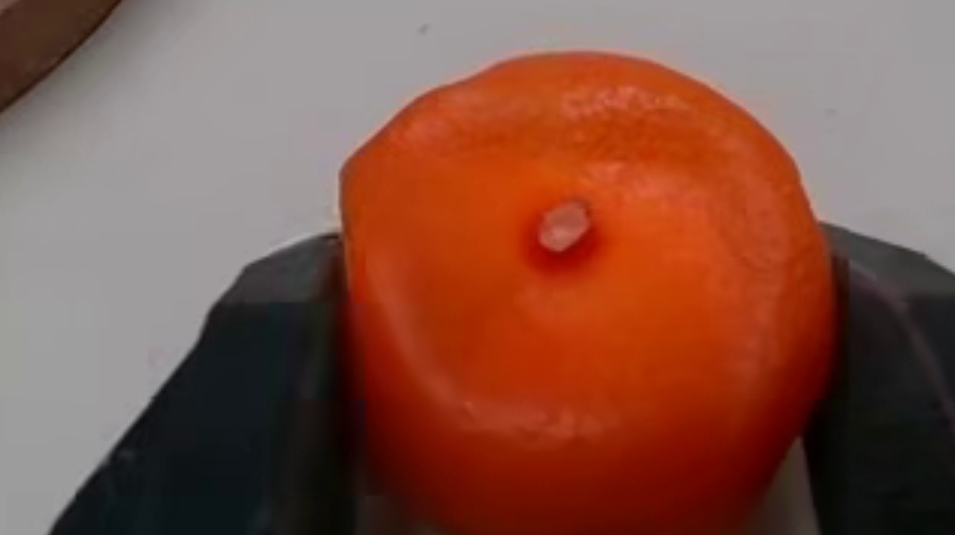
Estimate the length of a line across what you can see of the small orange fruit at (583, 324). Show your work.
True size ≈ 3.5 cm
Endpoints: (349, 337), (835, 312)
Size in pixels = √((835 - 349)² + (337 - 312)²) = 487 px
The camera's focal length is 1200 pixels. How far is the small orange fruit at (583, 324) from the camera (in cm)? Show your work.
Distance = focal length · true size / size in pixels = 1200 · 3.5 / 487 = 8.6 cm
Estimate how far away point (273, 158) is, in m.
0.123
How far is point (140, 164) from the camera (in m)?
0.123
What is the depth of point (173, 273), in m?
0.114
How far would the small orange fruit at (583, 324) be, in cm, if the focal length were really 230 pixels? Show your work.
Distance = focal length · true size / size in pixels = 230 · 3.5 / 487 = 1.7 cm
